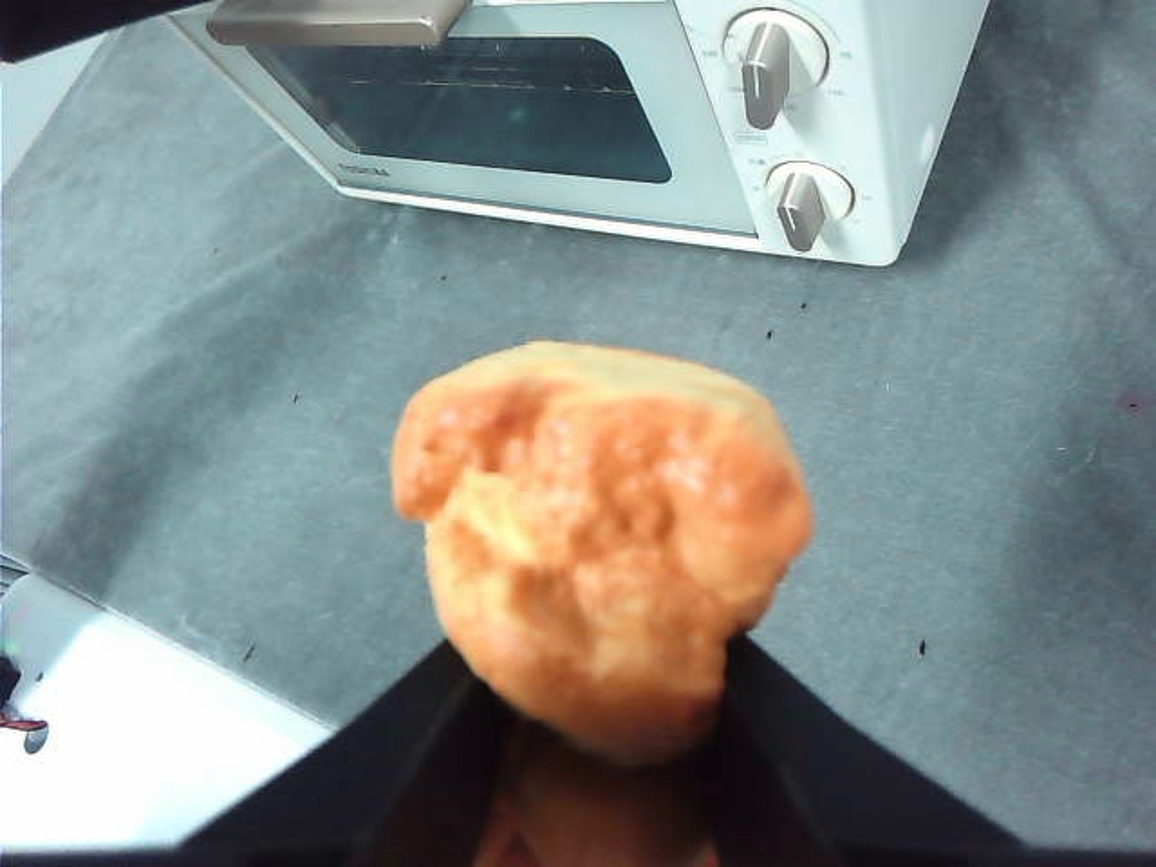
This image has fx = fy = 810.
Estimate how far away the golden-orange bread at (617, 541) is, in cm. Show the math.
True size ~ 4.6 cm
Endpoints: (400, 428), (759, 615)
Apparent size = sqrt((759 - 400)**2 + (615 - 428)**2) = 405 px
Depth = focal length * true size / apparent size = 810 * 4.6 / 405 = 9.2 cm
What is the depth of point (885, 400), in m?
0.375
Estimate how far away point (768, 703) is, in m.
0.088
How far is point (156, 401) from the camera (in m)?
0.578
